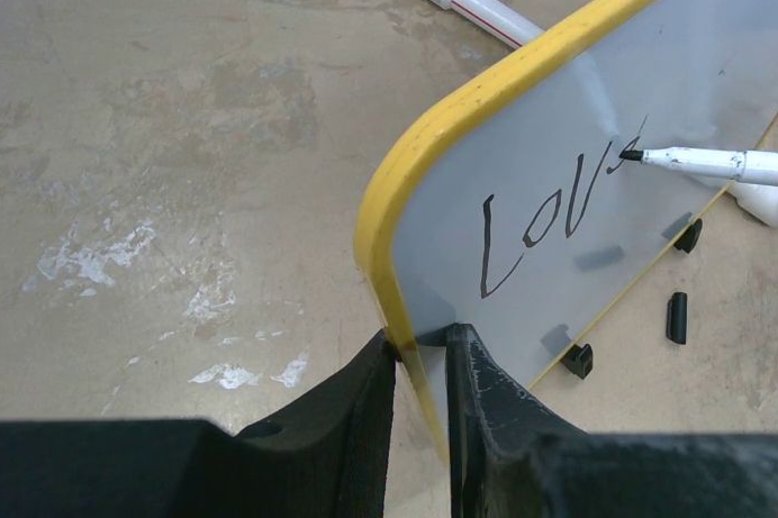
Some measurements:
The Euclidean distance from the gripper fingertips to the whiteboard at pixel x=645, y=102 is 0.09 metres.
